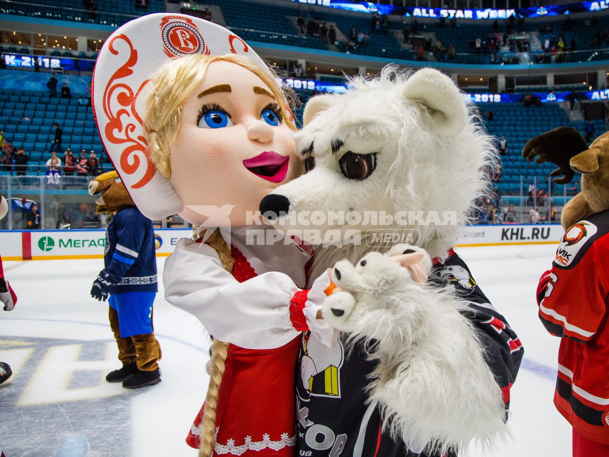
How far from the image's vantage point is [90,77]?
13868 mm

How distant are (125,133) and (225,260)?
407mm

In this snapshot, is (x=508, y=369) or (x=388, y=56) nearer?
(x=508, y=369)

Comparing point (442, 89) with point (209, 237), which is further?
point (209, 237)

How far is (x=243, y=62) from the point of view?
1.10 meters

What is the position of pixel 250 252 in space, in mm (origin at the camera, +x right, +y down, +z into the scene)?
(-134, 62, 1057)

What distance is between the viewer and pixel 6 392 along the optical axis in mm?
2684

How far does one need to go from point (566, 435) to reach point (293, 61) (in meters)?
18.7

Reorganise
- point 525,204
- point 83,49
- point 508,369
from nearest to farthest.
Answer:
point 508,369, point 525,204, point 83,49

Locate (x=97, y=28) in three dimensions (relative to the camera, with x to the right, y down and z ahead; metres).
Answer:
(-7.40, -7.14, 15.21)

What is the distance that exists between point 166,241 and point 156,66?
7.20 metres

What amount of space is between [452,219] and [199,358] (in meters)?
2.70

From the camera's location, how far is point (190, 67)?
1022mm

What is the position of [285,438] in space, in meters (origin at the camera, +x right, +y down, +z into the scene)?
(-0.04, 0.49, 0.97)

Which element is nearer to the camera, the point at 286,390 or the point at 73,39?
the point at 286,390

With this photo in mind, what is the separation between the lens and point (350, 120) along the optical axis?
83 centimetres

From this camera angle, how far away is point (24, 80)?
533 inches

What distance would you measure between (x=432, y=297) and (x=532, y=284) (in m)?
5.53

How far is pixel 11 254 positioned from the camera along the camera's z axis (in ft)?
23.9

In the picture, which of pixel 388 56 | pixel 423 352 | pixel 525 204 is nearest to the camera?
pixel 423 352

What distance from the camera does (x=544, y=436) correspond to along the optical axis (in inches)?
78.2

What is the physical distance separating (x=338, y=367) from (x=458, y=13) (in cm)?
2512

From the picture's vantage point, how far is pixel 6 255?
23.8 feet
